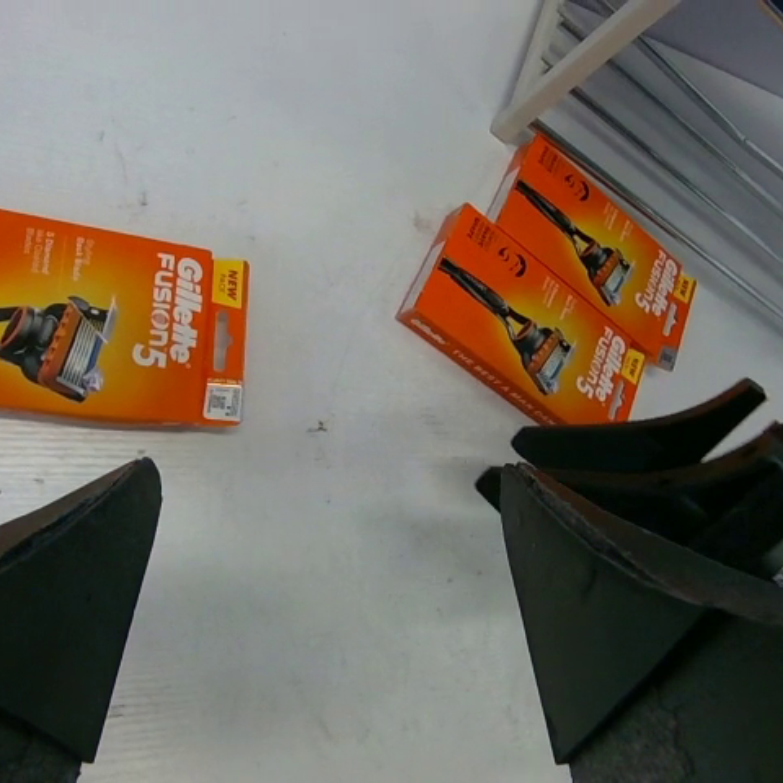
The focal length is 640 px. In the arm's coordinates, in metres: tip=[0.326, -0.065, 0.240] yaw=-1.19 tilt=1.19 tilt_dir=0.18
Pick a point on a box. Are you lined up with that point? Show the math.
Box: at (482, 302)
Spot straight below the gripper: (163, 522)
Gap right in the image ≈ 0.194 m
Gap up in the image ≈ 0.155 m
Image right, in the arm's axes = (cos(yaw), sin(yaw)) = (cos(-1.19), sin(-1.19)) = (0.372, -0.928)
Image up, in the arm's axes = (-sin(yaw), cos(yaw)) = (0.928, 0.372)
Move = gap right × image right + gap up × image up = 0.194 × (0.372, -0.928) + 0.155 × (0.928, 0.372) = (0.216, -0.122) m
Goal = tip + move = (0.326, -0.065) + (0.216, -0.122) = (0.542, -0.187) m
Length of the move = √(0.216² + (-0.122)²) = 0.248 m
Lined up (within 0.02 m)? 0.248 ≥ 0.02, so no
